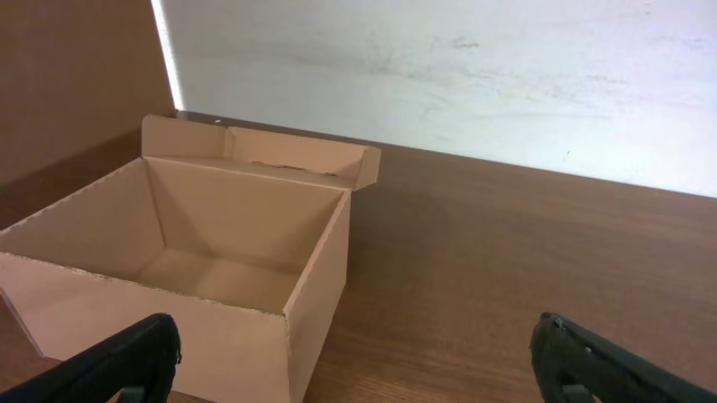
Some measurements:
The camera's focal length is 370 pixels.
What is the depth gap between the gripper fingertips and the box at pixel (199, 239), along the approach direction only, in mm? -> approx. 230 mm
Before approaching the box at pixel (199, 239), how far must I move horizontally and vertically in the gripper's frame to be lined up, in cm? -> left by 15.6 cm, down by 11.5 cm
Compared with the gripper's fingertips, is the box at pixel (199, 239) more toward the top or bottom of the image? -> top
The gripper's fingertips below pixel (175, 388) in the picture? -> no
